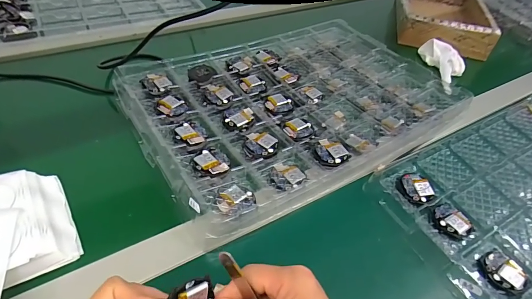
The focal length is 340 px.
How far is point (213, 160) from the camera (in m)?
0.387
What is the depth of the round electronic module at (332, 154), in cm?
41.8
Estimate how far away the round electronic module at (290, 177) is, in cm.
39.3
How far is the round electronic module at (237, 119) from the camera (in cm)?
45.4
